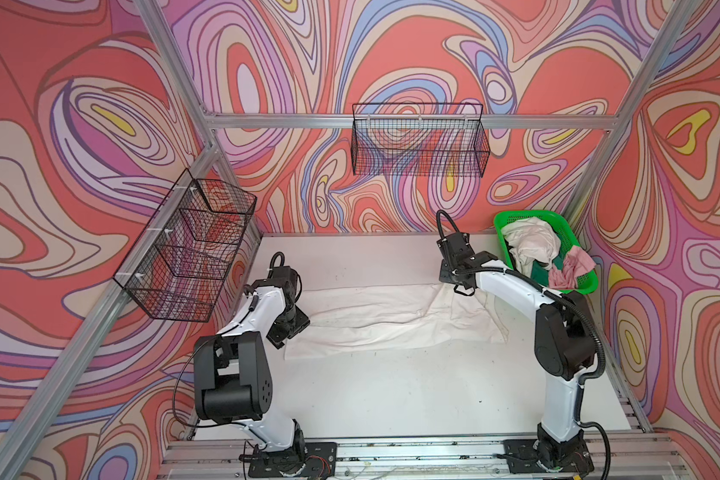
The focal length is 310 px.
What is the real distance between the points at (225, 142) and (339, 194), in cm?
38.8
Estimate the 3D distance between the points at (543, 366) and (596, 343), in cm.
13.2
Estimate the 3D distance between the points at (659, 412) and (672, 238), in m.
0.443
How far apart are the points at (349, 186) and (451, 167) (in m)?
0.363
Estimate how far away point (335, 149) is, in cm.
101.8
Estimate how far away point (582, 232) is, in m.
1.140
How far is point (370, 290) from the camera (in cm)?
106.4
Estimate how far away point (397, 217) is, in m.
1.241
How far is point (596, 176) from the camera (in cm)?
106.4
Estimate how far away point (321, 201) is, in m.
1.170
